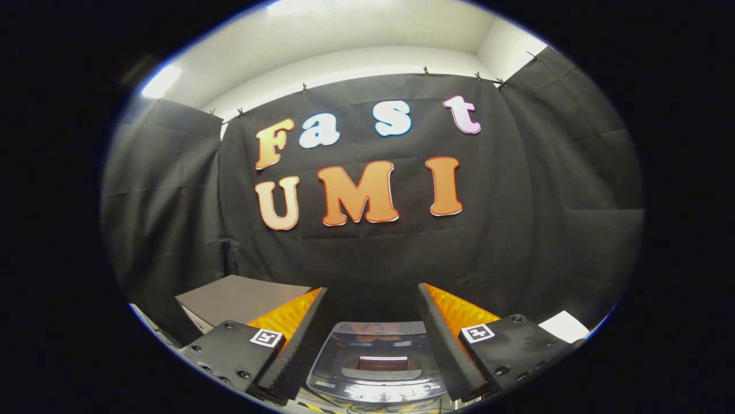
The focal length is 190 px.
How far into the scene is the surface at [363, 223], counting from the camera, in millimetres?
approximately 876 mm
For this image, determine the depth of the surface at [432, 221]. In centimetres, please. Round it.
approximately 85 cm
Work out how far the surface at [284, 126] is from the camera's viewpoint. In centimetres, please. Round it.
approximately 96 cm
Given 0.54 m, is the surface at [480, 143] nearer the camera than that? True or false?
false
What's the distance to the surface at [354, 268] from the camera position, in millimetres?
approximately 906 mm
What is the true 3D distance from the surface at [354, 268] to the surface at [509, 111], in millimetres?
approximately 1391 mm
